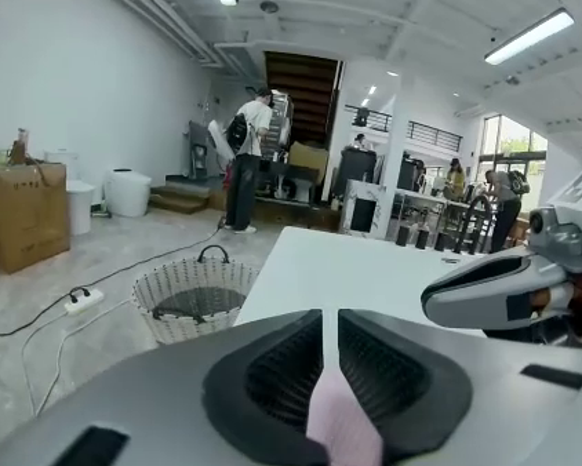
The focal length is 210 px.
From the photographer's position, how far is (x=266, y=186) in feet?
10.393

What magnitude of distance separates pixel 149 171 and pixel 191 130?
1121mm

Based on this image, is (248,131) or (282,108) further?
(282,108)

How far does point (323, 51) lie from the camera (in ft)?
7.822

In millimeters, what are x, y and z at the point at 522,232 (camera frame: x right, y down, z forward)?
(4090, 119, 2361)

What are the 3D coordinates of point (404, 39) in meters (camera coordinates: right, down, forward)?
(1.291, -2.375, 1.646)

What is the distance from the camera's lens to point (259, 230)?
8.529ft

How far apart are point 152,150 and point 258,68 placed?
246.9cm

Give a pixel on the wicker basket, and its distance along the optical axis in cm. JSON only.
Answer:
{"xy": [196, 301], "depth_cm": 89.1}

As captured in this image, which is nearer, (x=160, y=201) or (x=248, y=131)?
(x=248, y=131)

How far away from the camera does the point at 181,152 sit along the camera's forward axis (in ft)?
11.900

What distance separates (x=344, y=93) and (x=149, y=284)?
3.378 m

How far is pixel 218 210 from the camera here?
3.223 meters

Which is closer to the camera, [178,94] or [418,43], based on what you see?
[418,43]

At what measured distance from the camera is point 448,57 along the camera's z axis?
5.856 ft

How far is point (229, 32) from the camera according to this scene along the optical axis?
2.422 meters

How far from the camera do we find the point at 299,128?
4.325 meters

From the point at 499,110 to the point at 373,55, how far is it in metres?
2.499
